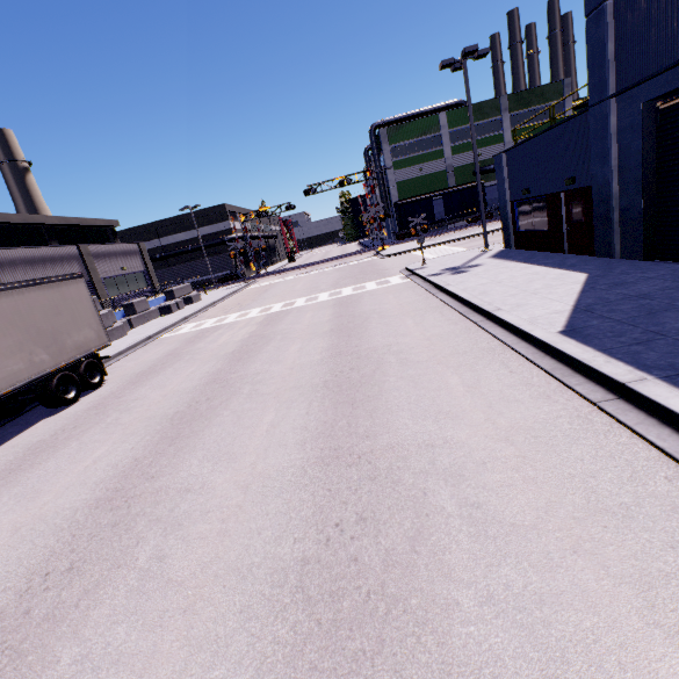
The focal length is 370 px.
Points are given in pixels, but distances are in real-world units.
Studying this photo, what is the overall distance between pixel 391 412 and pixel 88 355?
11.6 meters

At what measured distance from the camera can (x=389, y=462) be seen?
524cm

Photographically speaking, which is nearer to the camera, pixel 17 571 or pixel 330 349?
pixel 17 571

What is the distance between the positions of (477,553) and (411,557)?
631mm

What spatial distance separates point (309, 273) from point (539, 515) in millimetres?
37404

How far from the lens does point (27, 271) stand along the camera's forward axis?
2136cm

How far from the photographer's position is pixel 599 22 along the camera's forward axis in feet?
36.7

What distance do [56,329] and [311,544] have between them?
39.0 ft

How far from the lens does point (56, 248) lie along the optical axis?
23904 millimetres

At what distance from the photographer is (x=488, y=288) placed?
12.8m

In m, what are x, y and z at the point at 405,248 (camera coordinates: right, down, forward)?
(6.60, -9.11, 37.46)

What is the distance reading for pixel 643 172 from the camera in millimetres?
11076

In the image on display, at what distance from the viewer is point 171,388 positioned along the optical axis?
435 inches

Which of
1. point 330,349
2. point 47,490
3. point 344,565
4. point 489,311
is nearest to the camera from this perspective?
point 344,565

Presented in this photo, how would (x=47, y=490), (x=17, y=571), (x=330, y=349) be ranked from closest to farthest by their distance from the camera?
(x=17, y=571) < (x=47, y=490) < (x=330, y=349)

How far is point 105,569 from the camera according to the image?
446 centimetres

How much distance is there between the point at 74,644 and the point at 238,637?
5.73 ft

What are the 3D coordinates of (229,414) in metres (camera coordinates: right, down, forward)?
(-2.44, 1.66, 8.13)

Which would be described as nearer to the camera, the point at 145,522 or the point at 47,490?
the point at 145,522

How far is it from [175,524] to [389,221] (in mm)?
60978

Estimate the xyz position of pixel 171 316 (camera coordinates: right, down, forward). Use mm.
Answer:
(-12902, -1791, 28117)

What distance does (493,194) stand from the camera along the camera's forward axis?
52721 millimetres

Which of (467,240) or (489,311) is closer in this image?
(489,311)
